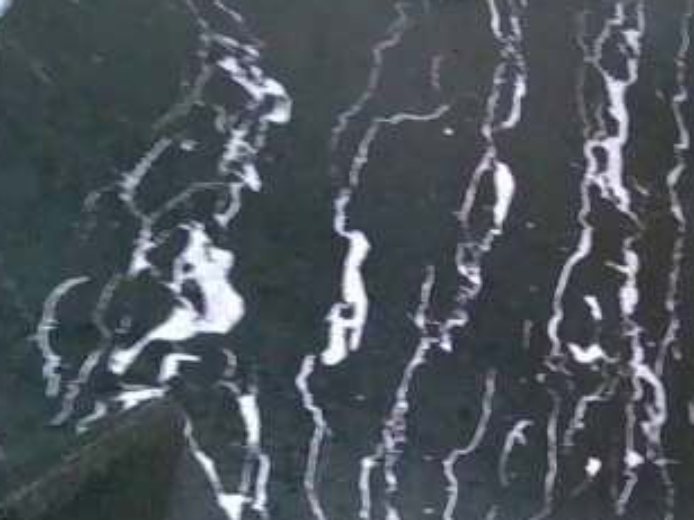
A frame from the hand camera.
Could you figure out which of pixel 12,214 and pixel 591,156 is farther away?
Pixel 591,156
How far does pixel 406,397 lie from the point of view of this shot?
33.7 cm
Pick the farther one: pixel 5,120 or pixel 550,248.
Pixel 550,248
